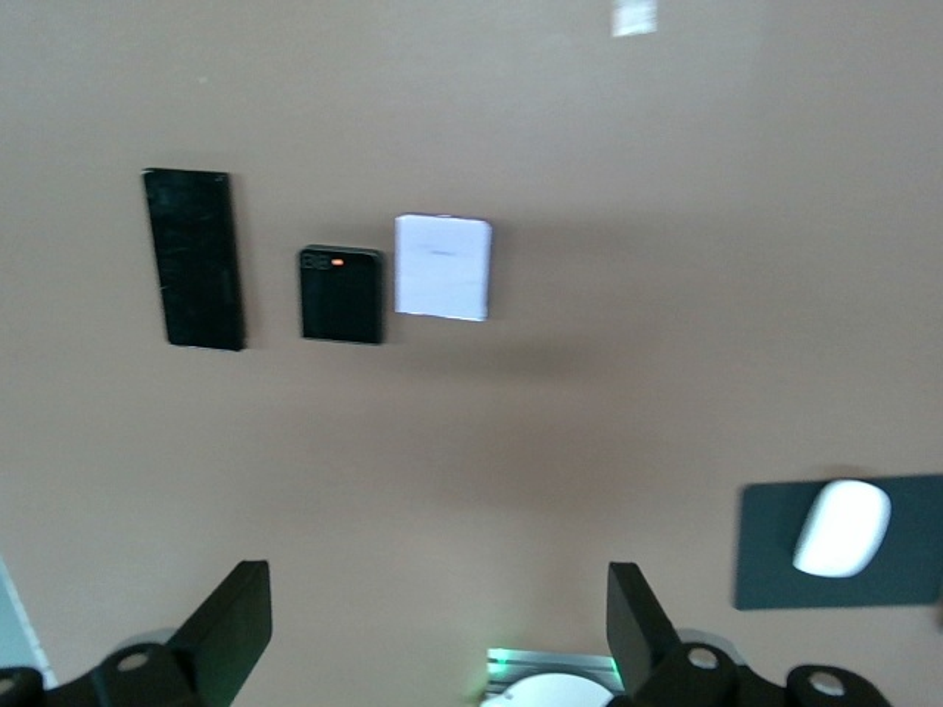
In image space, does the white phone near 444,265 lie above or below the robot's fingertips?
above

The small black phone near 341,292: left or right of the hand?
left

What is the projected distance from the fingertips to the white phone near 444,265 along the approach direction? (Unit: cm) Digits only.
32.1

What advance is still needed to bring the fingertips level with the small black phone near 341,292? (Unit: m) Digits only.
0.335

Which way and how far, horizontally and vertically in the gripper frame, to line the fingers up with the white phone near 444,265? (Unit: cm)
left: 1.7, then up: 11.2

